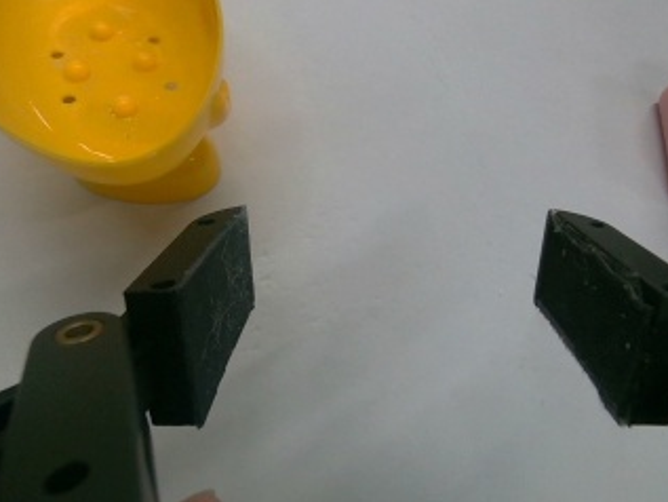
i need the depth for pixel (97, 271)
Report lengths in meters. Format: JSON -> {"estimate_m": 0.153}
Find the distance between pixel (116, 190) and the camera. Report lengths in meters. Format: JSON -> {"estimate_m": 0.157}
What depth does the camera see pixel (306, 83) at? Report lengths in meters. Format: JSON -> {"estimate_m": 0.202}
